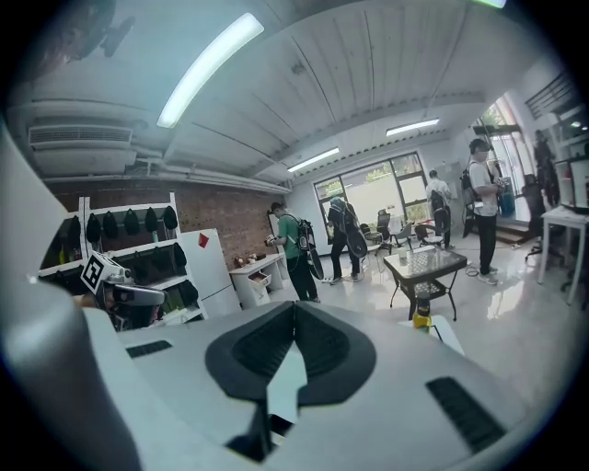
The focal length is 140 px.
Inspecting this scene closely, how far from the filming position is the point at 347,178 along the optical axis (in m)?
4.04

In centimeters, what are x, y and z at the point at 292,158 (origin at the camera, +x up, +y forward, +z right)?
(183.2, 314.9, -6.0)

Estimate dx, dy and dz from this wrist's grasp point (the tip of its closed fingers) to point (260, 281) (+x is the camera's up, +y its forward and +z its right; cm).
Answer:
(-72.3, 206.7, -54.5)

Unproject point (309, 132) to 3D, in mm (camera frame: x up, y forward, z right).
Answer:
(1890, 2238, 279)

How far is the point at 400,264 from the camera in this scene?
106.5 centimetres

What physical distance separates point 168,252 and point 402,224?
5055mm

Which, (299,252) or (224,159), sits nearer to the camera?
(299,252)

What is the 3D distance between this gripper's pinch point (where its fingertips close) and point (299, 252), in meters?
1.69

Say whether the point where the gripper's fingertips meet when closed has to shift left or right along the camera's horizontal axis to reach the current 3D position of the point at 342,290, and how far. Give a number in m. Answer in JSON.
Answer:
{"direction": "right", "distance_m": 0.805}

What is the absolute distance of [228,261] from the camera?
2.51m

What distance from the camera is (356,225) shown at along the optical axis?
88.14 inches

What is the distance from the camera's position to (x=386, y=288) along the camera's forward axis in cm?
174.7

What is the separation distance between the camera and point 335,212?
7.569 feet

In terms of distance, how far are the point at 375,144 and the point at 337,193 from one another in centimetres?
181.8

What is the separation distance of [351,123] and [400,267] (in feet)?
7.99

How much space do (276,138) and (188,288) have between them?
2666mm

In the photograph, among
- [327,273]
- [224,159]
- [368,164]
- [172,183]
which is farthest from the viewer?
[368,164]

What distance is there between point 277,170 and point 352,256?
285.6 cm

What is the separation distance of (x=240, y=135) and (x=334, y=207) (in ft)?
6.46

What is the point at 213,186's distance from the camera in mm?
2514

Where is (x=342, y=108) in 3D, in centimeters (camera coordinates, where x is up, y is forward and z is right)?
(200.1, 169.8, 76.6)

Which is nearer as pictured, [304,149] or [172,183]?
[172,183]

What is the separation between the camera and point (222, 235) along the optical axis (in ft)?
8.27

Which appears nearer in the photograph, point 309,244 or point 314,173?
point 309,244

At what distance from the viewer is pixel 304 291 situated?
1838 mm

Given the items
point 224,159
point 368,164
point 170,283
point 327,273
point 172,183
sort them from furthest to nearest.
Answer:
point 368,164, point 327,273, point 224,159, point 172,183, point 170,283

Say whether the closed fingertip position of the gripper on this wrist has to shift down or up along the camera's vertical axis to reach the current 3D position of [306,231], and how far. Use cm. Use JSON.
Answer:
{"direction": "up", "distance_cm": 8.4}
